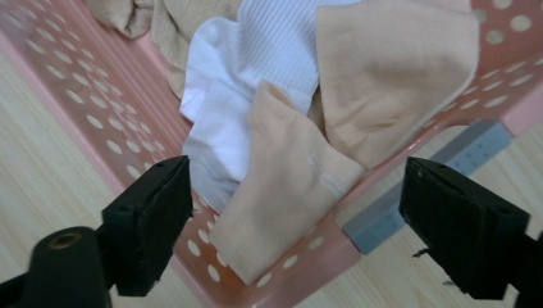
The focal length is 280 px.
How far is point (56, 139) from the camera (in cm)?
20.0
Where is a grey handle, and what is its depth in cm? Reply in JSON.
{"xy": [374, 222], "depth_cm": 11.4}
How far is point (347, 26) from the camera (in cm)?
15.7
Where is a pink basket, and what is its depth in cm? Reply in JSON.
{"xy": [96, 122], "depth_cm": 13.2}
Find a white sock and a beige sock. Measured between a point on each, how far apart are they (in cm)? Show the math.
White sock: at (256, 71), depth ≈ 17.2 cm
Beige sock: at (282, 207), depth ≈ 14.9 cm
Difference in the image plane ≈ 8.1 cm
Depth difference = 17.2 − 14.9 = 2.3 cm
Straight-line distance = √(difference in the image plane² + depth difference²) = √(8.1² + 2.3²) = 8.4 cm
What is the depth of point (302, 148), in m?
0.15
